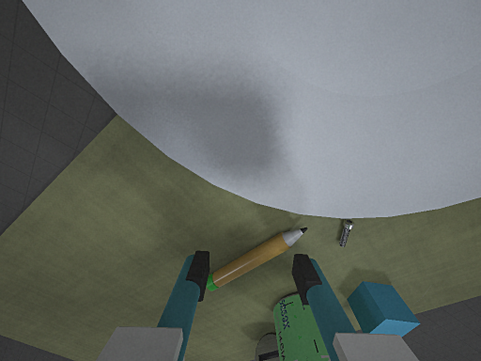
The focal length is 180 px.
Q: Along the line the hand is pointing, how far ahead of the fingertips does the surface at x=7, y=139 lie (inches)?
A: 0.3 inches
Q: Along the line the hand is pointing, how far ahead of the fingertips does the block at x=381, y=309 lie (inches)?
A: 0.4 inches
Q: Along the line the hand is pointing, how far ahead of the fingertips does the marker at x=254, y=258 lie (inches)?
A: 0.5 inches
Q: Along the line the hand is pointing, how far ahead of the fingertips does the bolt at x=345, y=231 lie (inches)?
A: 0.5 inches
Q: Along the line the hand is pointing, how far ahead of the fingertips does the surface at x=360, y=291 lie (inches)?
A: 1.1 inches
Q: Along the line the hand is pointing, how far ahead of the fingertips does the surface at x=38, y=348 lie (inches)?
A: 2.5 inches
